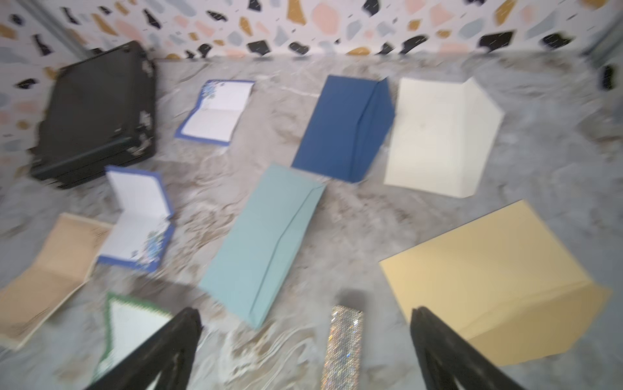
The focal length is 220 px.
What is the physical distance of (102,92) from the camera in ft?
1.49

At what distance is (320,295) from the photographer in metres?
0.30

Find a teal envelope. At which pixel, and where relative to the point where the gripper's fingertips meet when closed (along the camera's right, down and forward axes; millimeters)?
(266, 243), offset (-63, 22, 245)

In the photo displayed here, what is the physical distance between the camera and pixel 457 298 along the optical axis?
27.2cm

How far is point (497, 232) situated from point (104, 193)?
670 mm

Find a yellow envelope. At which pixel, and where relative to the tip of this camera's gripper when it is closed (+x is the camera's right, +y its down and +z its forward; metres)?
(489, 280), offset (0.228, 0.052, 0.179)

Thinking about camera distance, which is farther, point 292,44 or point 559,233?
point 292,44

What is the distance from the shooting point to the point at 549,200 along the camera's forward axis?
11.90 inches

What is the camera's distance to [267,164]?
1.302ft

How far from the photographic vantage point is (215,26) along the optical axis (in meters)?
0.50

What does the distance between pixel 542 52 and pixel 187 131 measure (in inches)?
27.40

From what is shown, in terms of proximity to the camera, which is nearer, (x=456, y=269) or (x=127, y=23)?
(x=456, y=269)

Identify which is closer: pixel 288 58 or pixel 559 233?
pixel 559 233

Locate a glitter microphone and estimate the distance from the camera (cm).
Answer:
[342,347], 24.3 cm

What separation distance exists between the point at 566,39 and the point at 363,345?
0.61m

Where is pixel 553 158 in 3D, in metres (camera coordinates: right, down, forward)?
(0.366, -0.049, 0.324)

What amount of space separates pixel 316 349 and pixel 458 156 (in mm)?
338

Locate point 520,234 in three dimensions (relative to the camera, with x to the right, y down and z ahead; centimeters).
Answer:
(28.4, 5.1, 28.9)

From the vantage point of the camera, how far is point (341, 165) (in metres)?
0.37

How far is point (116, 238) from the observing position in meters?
0.38
